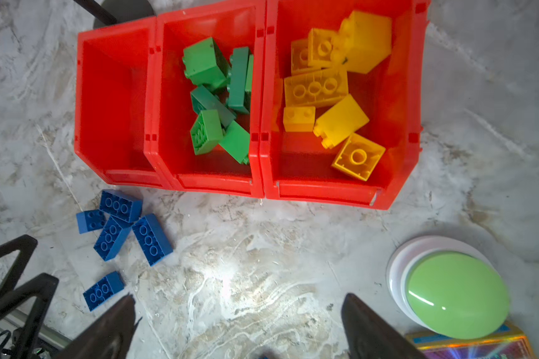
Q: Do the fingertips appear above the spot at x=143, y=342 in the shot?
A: yes
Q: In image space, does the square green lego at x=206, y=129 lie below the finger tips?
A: no
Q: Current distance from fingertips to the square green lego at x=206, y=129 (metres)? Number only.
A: 0.174
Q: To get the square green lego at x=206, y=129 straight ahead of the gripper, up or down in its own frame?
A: up
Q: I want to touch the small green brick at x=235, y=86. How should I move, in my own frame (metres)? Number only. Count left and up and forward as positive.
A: +0.001, +0.074, +0.206
